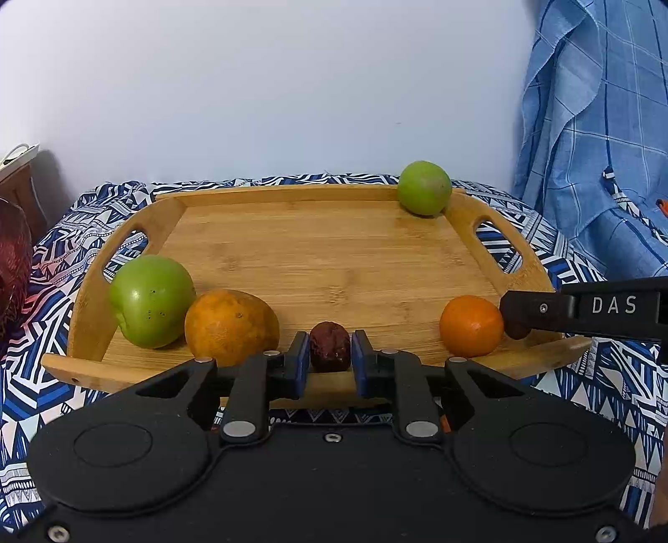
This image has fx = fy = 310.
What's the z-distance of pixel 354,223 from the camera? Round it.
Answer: 0.31 m.
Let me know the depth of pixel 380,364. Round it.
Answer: 0.10 m.
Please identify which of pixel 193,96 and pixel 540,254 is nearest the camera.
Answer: Pixel 540,254.
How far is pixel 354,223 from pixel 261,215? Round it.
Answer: 0.10 m.
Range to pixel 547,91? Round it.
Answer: 0.40 m.
